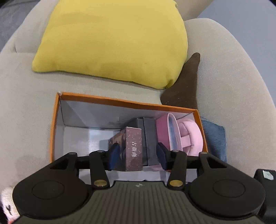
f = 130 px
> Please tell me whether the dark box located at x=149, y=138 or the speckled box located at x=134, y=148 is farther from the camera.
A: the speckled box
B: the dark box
B
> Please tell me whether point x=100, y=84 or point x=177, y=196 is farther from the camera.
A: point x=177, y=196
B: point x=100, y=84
B
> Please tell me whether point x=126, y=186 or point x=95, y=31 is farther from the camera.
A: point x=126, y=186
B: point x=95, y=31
B
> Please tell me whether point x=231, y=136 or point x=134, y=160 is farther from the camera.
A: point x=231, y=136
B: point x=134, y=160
A
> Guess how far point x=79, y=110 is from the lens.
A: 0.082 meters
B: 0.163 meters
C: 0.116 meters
B
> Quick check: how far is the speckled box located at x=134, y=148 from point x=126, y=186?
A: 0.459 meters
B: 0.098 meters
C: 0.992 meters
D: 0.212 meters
B
